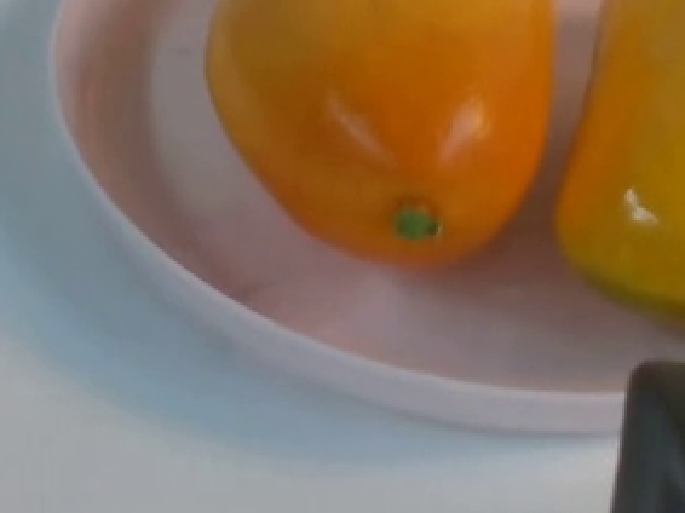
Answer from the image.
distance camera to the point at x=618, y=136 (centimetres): 27
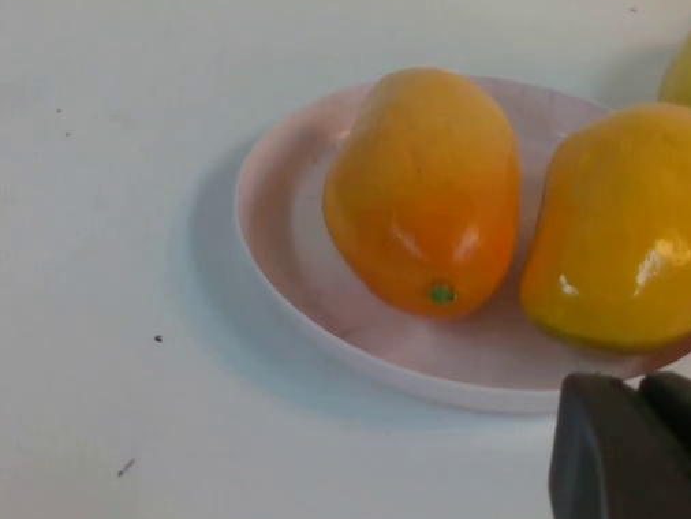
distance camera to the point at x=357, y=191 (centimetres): 27
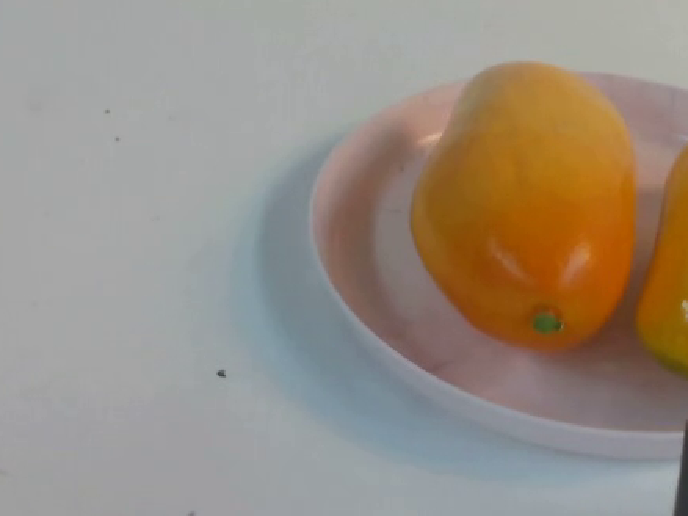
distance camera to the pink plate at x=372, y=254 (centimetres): 33
